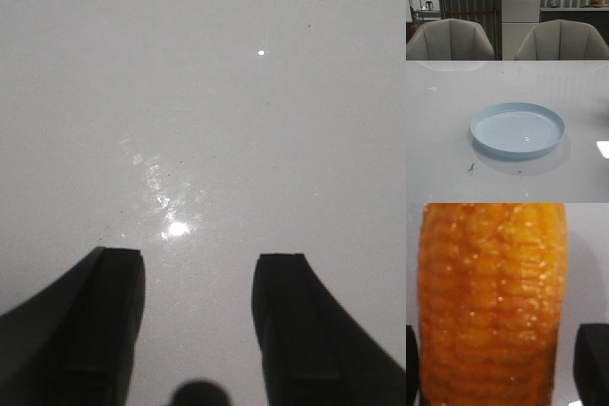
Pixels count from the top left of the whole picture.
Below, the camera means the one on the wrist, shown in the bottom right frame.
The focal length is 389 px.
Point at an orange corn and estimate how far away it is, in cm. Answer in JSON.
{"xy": [491, 322], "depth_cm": 9.6}
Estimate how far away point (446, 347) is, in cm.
10.0
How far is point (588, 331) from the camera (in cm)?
10.7
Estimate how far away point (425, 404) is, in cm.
10.6
